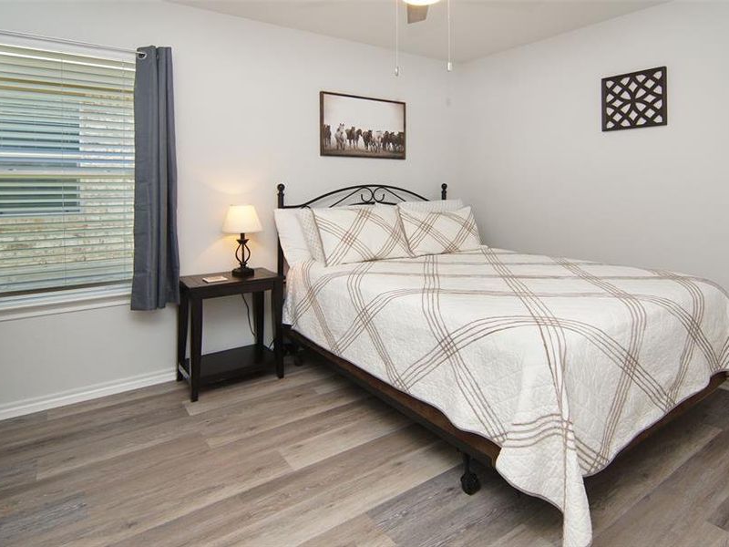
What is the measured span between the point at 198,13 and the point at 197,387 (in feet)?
7.72

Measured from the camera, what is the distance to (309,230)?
11.0 feet

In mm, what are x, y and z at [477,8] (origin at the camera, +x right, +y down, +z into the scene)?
(746, -1734, 3138)

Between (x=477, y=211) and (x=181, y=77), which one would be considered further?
(x=477, y=211)

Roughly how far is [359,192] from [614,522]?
9.64ft

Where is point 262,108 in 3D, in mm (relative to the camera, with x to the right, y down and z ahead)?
(-713, -1163, 3470)

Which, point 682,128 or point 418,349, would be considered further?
point 682,128

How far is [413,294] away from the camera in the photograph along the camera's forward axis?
232cm

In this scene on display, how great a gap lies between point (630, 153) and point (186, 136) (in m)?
3.00

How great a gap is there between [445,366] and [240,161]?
2.20 meters

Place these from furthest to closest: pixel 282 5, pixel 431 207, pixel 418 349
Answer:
pixel 431 207
pixel 282 5
pixel 418 349

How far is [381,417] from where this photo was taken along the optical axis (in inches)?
105

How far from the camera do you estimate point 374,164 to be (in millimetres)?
4087

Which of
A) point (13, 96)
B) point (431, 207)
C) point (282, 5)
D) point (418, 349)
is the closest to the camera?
point (418, 349)

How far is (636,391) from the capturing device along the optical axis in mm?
1842

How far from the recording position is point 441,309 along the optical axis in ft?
6.85

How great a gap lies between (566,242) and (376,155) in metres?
1.70

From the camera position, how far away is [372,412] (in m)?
2.72

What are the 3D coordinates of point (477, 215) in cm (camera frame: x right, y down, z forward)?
(107, -54, 450)

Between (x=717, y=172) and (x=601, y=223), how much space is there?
0.80 m

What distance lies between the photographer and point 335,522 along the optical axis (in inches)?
71.7

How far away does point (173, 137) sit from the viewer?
3.02 meters

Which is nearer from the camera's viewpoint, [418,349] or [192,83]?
[418,349]
